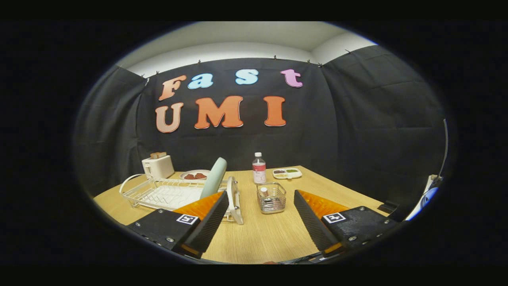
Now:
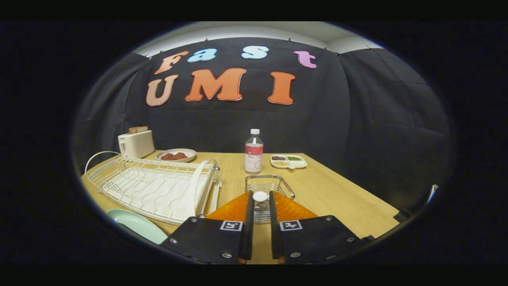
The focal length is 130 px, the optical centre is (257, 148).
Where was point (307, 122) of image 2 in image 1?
[299, 139]
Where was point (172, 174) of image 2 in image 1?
[198, 190]
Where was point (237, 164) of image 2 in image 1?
[247, 178]
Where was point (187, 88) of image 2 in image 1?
[194, 116]
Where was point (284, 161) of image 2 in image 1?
[284, 173]
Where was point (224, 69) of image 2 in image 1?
[224, 97]
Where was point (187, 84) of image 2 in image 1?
[193, 112]
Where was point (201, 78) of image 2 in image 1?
[205, 107]
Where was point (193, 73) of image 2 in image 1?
[196, 101]
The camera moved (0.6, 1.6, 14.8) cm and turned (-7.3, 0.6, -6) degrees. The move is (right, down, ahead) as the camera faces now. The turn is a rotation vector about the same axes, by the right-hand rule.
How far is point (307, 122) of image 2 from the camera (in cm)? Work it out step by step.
In image 1: (299, 139)
Lens distortion: too large to triangulate
Depth by eye ≈ 69.9 cm
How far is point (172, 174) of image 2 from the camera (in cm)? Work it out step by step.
In image 1: (198, 190)
Lens distortion: too large to triangulate
Depth by eye ≈ 35.2 cm
